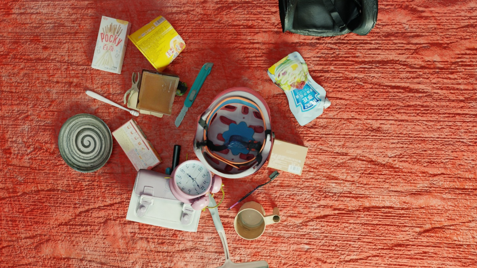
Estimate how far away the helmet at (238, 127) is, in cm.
93.1
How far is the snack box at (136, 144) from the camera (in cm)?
101.8
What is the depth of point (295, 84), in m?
0.94
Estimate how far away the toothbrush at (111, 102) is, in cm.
102.8
